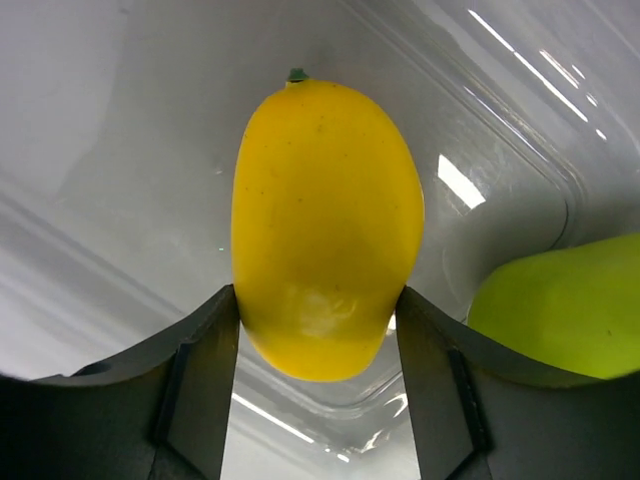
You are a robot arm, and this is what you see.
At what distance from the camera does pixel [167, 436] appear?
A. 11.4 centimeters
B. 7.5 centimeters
B
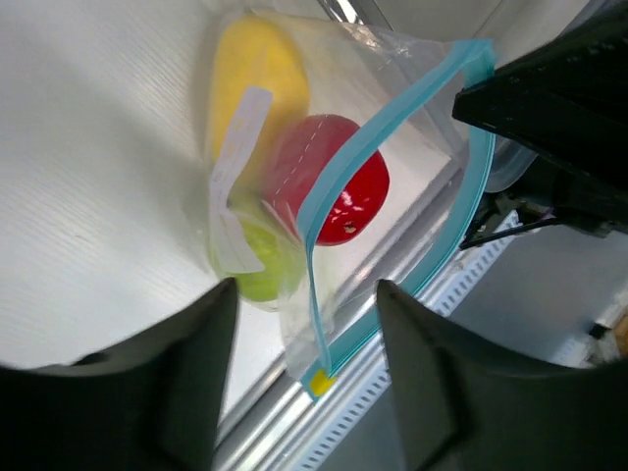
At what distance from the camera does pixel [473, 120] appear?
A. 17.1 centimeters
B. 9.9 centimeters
A
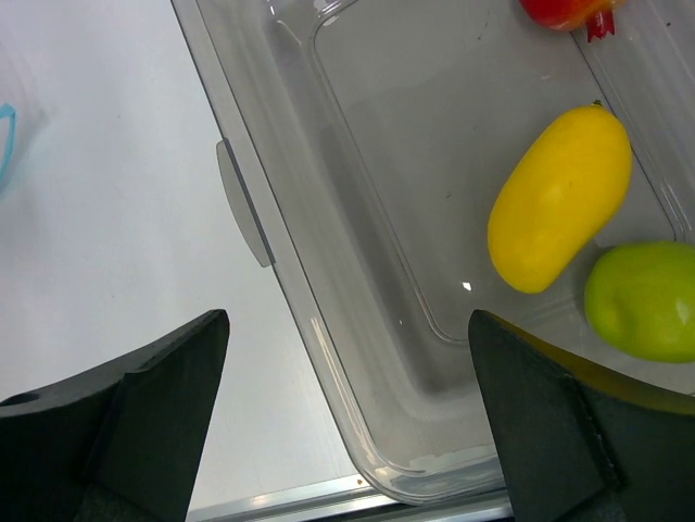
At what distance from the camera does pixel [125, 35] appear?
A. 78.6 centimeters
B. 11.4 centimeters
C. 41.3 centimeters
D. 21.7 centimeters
C
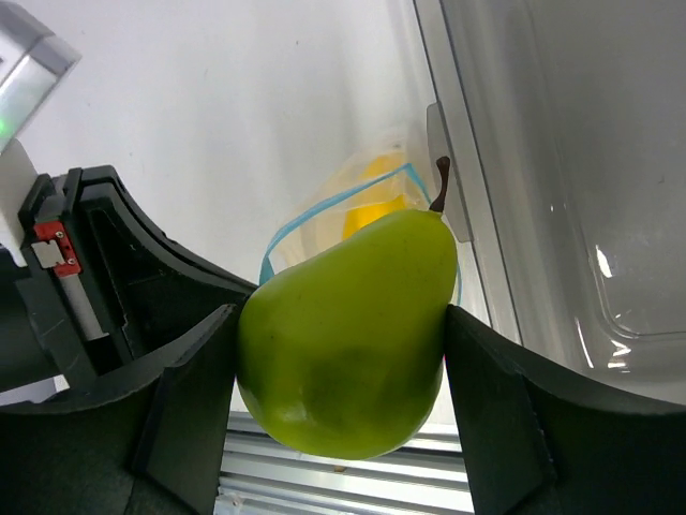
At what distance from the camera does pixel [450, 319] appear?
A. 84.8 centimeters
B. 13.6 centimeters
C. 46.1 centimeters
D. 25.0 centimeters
B
